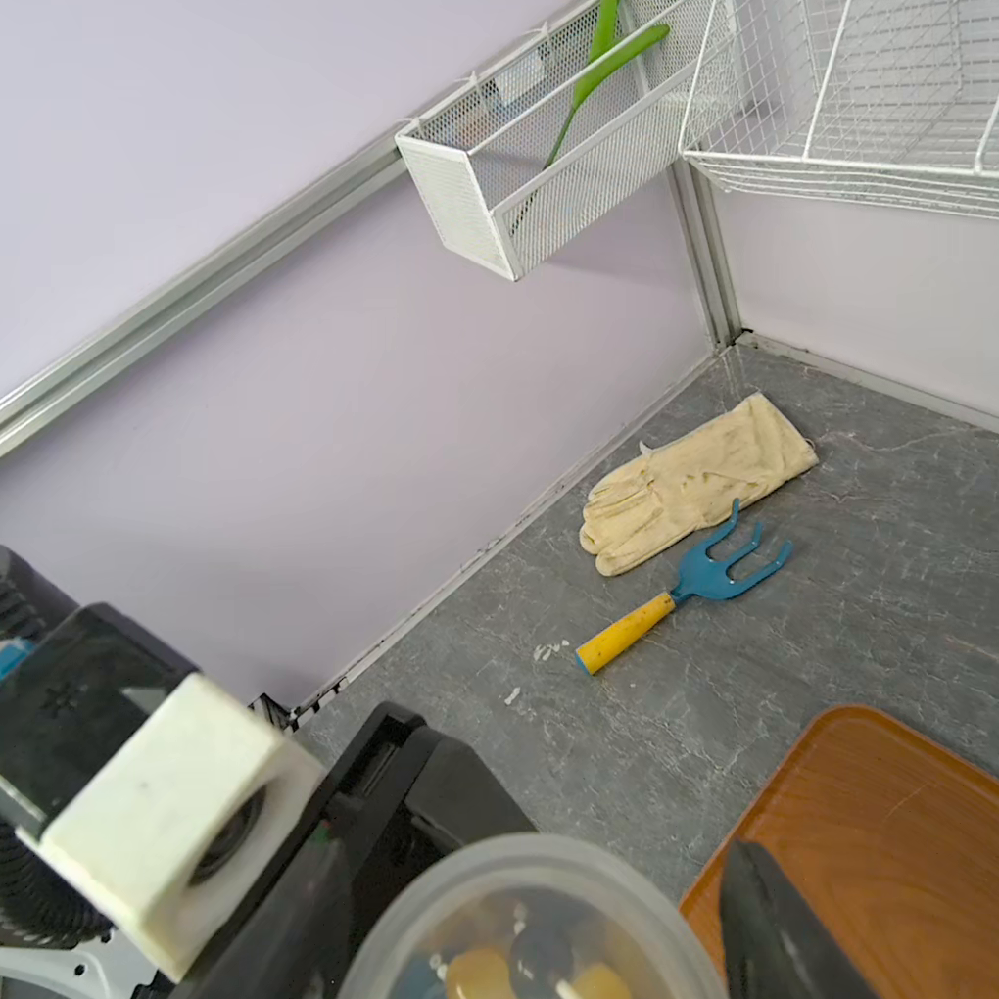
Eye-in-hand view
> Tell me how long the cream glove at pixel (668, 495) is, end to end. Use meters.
approximately 0.243 m
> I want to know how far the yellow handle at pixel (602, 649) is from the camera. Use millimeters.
approximately 600 mm
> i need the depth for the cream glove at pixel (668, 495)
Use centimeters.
approximately 69.8 cm
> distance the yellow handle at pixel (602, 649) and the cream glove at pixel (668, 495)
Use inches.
approximately 7.3 in
